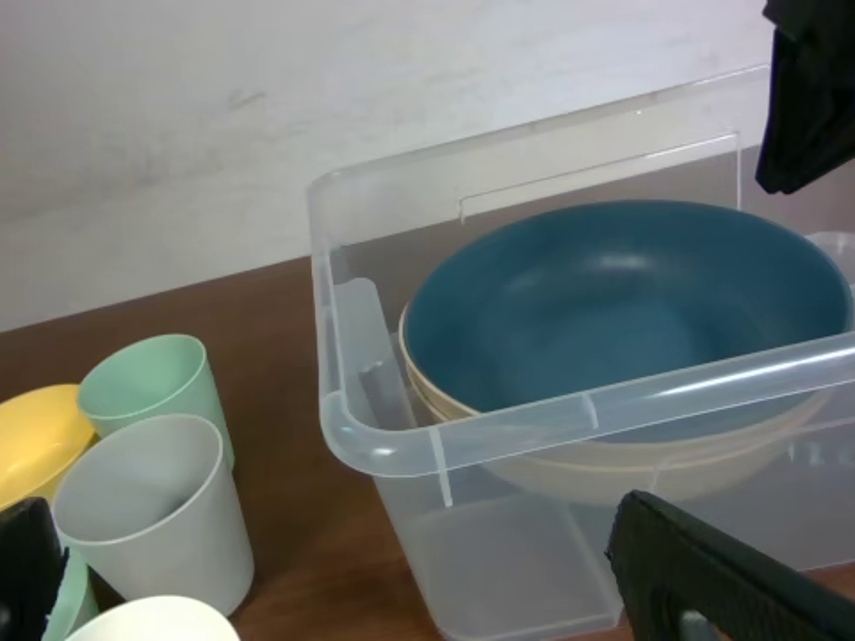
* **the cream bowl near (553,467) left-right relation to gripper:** Right
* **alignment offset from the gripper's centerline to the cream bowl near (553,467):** 2.6 in to the right and 1.9 in down
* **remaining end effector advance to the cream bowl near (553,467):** 2.9 in
